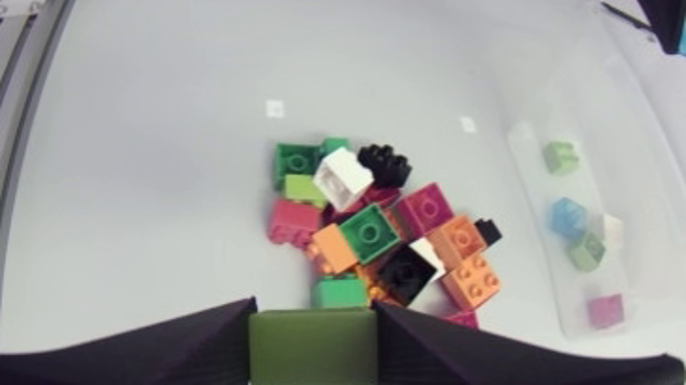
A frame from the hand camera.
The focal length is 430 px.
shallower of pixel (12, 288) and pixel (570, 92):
pixel (12, 288)
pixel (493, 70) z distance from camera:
48.9 centimeters
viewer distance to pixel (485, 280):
29.9 centimeters
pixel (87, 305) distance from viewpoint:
25.1 centimeters
